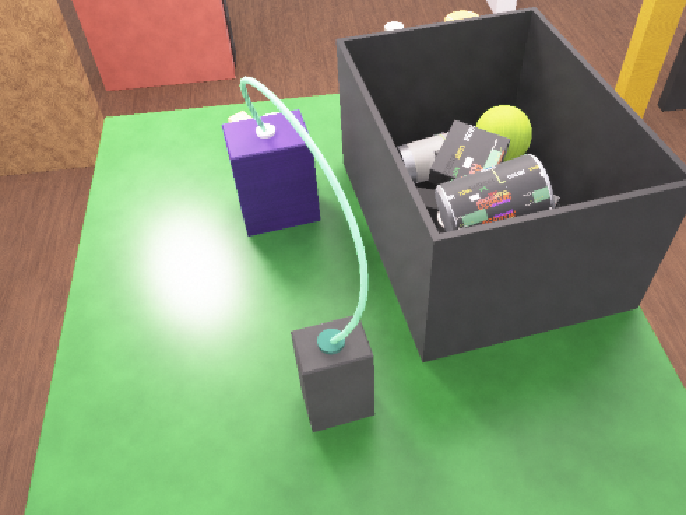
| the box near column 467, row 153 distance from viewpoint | 29.7 inches |
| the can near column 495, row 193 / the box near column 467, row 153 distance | 5.0 inches |
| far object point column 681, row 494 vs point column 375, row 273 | point column 375, row 273 |
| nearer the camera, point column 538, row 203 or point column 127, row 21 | point column 538, row 203 |
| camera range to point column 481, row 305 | 28.3 inches |
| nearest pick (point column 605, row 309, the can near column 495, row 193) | the can near column 495, row 193 |
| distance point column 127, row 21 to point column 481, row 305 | 89.9 inches |
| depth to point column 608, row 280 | 29.5 inches |
